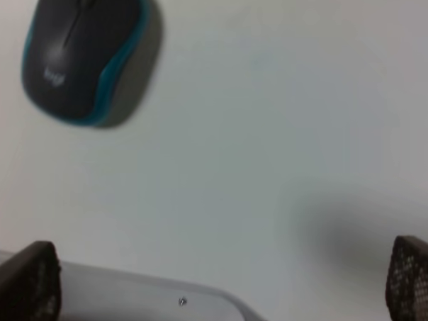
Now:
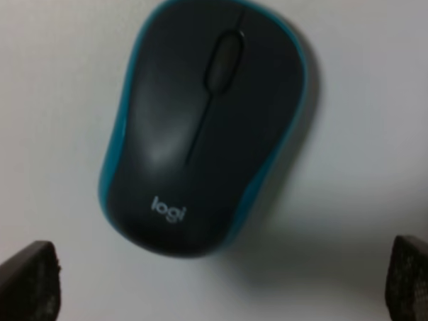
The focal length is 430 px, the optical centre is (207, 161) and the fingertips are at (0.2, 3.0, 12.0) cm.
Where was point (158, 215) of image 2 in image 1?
[48, 80]
